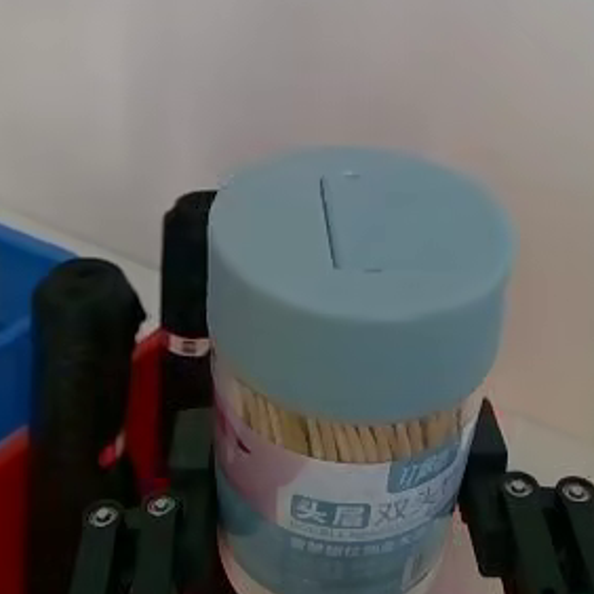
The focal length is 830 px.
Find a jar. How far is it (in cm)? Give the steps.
Pixel: (363, 260)
Endpoints: (215, 380), (483, 380)
Size in the image = 483 − 215 = 268 px
Physical size ≈ 4.0 cm
Distance from the camera = focal length × physical size / size in the image = 830 × 4.0 / 268 = 12.4 cm
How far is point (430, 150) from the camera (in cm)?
51.1
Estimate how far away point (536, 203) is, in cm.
48.8
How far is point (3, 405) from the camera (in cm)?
44.6
